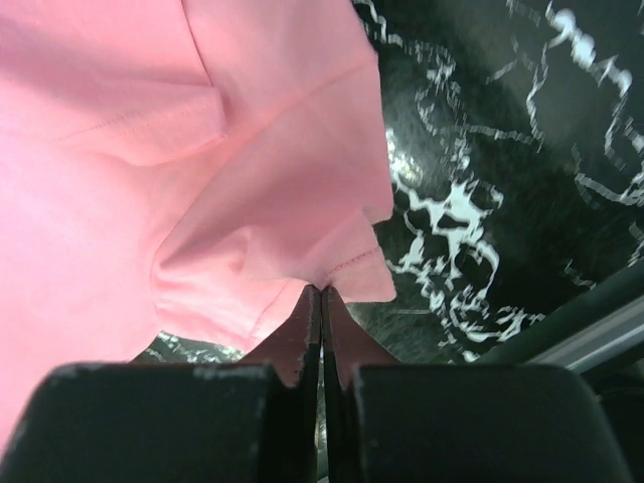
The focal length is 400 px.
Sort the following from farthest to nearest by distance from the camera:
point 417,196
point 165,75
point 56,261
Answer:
1. point 56,261
2. point 417,196
3. point 165,75

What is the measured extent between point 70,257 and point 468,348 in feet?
0.83

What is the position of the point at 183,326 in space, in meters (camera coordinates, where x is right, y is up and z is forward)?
(-0.085, -0.048, 0.234)

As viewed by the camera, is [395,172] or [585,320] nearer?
[395,172]

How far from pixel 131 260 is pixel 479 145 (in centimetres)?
20.8

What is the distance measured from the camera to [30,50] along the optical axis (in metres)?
0.18

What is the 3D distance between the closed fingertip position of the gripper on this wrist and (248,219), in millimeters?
69

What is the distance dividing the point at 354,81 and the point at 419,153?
0.05 m

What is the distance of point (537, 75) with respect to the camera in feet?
0.62

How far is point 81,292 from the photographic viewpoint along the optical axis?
0.25 meters

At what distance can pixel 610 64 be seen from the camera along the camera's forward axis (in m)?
0.19

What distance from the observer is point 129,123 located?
0.602 feet

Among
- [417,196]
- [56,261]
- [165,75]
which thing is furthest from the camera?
[56,261]

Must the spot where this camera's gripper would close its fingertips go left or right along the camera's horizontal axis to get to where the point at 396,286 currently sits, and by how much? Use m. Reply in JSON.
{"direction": "right", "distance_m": 0.044}

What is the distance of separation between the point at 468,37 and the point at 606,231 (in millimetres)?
132

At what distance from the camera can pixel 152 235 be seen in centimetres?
22.8

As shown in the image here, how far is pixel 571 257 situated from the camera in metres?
0.23

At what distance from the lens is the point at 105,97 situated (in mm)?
184

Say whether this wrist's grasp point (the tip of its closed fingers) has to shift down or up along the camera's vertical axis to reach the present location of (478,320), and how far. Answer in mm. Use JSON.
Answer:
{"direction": "down", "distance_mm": 27}

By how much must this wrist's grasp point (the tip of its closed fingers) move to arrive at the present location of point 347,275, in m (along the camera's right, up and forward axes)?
(0.010, 0.008, 0.003)

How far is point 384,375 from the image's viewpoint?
0.111 feet

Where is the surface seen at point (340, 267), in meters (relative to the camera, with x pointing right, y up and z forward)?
(0.006, -0.008, 0.152)

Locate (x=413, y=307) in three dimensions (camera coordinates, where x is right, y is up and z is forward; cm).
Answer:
(5.4, -3.8, 24.3)

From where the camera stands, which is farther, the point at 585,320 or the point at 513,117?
the point at 585,320

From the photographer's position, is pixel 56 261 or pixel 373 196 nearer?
pixel 373 196

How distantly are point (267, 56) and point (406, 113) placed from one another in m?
0.07
